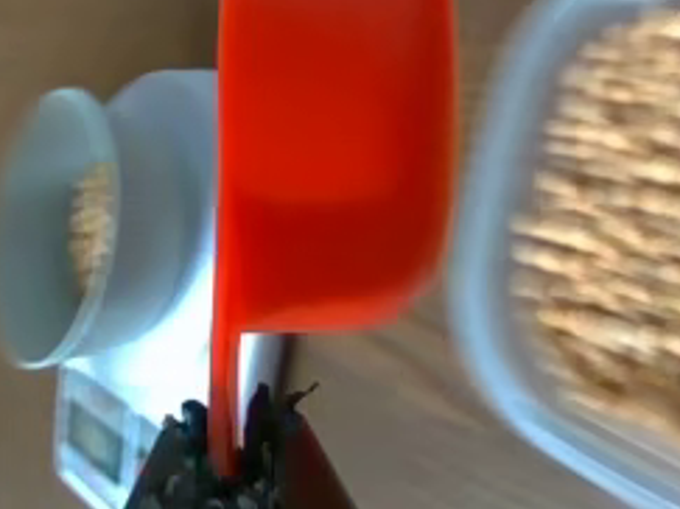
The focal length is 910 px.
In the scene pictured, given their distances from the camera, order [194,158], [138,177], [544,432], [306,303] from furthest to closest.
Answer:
[194,158], [138,177], [544,432], [306,303]

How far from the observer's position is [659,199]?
21.5cm

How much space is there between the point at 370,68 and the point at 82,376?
15.54 inches

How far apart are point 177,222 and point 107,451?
145mm

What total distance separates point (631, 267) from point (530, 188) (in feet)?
0.09

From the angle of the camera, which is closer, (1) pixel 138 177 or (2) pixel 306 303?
(2) pixel 306 303

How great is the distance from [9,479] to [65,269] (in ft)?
0.66

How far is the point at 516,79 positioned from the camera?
0.22 m

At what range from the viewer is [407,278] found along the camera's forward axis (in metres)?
0.11

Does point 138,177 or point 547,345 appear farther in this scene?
point 138,177

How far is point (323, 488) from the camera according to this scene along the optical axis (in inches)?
3.01

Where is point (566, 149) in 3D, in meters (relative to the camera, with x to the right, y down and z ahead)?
(0.053, -0.025, 0.224)

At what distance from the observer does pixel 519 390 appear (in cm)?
21.8

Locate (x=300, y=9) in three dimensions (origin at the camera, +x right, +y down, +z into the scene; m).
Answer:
(-0.005, -0.028, 0.104)

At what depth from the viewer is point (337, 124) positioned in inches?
4.08

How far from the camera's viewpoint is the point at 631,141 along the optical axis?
0.715 ft

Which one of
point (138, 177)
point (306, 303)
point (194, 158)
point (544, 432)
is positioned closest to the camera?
point (306, 303)

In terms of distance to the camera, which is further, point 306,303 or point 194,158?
point 194,158

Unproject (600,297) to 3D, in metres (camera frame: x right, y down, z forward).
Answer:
(0.058, 0.009, 0.219)

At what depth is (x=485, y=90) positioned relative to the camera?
0.32 metres

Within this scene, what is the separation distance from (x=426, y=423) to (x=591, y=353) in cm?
11.9

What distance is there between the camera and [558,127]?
8.82 inches
